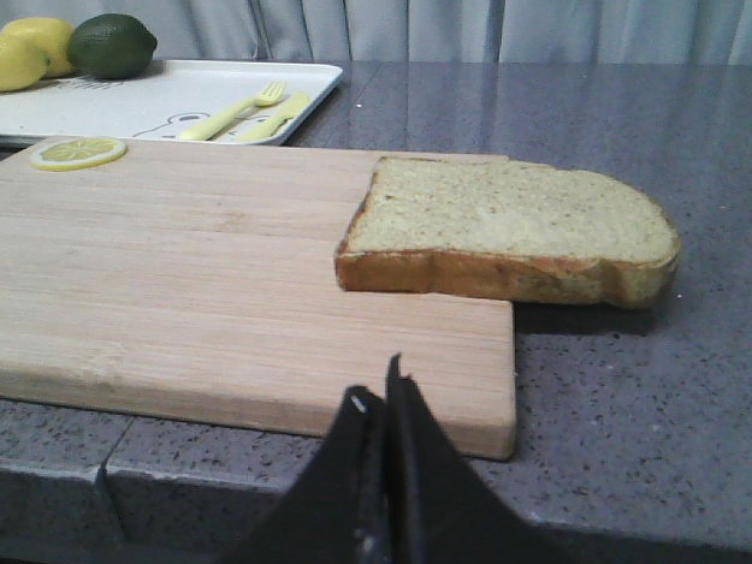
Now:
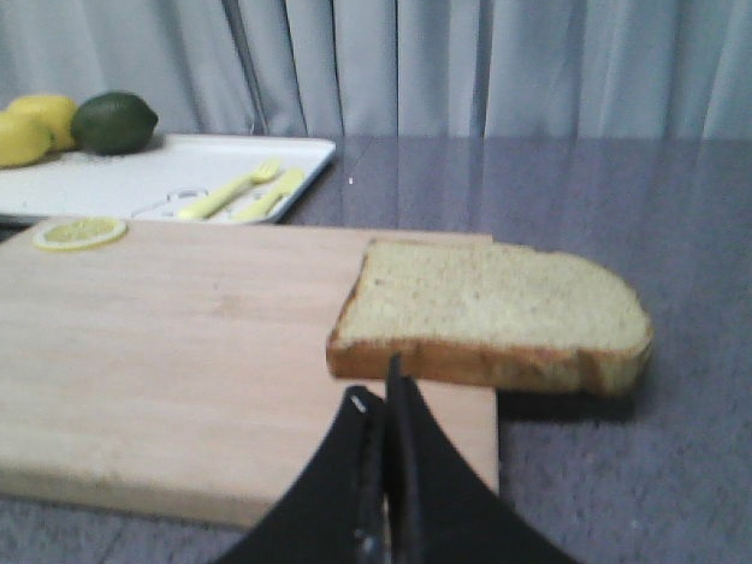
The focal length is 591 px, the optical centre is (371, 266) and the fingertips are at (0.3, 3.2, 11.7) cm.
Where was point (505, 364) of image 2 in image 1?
[523, 276]
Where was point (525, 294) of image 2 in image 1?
[544, 208]
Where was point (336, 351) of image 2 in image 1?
[345, 262]
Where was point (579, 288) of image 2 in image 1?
[601, 203]
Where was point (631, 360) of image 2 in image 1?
[656, 271]
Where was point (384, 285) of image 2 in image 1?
[395, 200]
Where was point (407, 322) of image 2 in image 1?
[419, 235]
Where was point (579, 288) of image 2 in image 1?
[601, 203]
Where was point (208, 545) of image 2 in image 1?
[215, 443]
